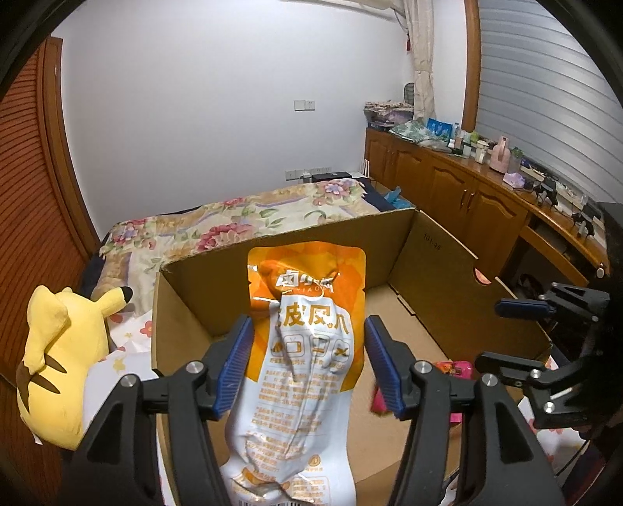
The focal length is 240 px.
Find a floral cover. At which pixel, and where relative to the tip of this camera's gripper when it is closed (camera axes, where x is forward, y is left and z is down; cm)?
(234, 222), offset (87.6, 33.1, -18.9)

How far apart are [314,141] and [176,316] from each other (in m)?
1.903

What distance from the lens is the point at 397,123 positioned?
1550mm

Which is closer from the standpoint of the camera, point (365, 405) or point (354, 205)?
point (365, 405)

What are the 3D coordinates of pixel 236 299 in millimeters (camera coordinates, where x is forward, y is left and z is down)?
(242, 77, 45)

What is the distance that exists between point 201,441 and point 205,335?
223 mm

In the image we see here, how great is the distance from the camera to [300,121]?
5.403 feet

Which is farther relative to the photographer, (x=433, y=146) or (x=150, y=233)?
(x=433, y=146)

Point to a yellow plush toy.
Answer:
(62, 358)

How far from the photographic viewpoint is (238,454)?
0.268 feet

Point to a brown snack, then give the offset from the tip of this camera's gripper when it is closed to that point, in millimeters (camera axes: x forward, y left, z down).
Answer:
(454, 368), offset (72, -155, 84)

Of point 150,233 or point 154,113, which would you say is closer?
point 150,233

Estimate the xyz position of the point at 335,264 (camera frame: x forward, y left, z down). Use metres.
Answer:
(0.123, -0.013, 0.003)

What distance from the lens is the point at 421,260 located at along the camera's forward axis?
0.276m

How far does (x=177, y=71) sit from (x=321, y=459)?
1.914 metres

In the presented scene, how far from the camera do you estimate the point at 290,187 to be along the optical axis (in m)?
1.237

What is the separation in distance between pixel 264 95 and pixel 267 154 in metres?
0.483

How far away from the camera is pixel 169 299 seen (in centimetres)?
18.5

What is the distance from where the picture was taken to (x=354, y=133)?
6.052 feet

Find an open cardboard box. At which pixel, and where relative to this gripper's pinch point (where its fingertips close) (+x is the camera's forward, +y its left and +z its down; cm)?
(296, 234), offset (9.8, 1.2, -5.7)

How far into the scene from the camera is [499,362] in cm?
10.5
